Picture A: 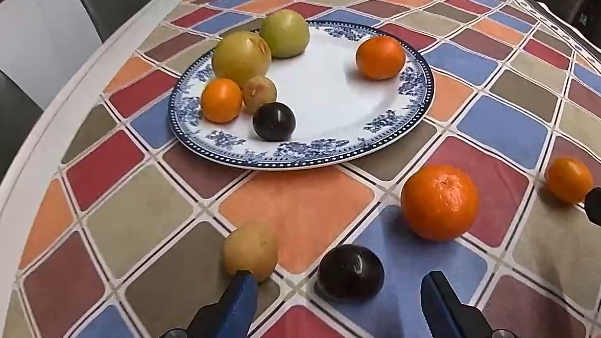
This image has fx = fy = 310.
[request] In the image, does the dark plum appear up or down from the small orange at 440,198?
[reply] down
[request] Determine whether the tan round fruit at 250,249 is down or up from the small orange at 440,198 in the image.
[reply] down
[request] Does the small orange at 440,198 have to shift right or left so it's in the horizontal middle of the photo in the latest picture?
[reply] left
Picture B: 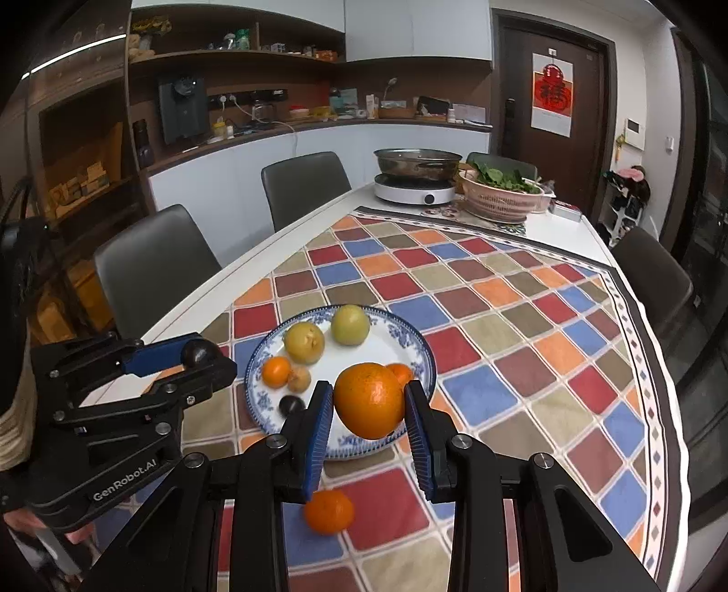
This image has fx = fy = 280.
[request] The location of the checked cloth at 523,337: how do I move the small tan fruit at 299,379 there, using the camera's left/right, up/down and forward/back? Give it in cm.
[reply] 29 right; 3 up; 7 forward
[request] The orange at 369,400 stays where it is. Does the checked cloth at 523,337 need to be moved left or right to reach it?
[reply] left
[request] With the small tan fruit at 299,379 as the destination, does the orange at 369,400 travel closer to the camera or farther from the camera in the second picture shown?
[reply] farther
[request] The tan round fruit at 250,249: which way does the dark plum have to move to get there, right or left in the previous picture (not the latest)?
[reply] left
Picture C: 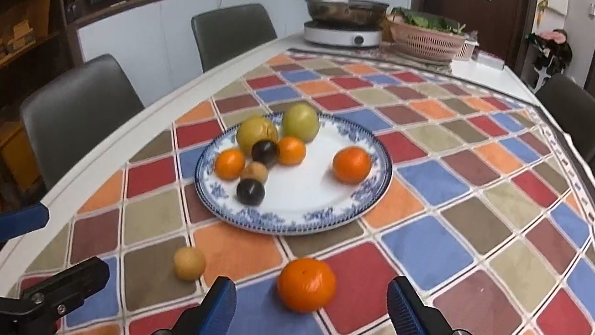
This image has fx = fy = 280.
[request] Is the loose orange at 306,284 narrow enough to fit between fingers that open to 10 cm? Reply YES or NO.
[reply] YES
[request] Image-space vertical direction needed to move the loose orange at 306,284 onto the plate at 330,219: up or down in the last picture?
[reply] up
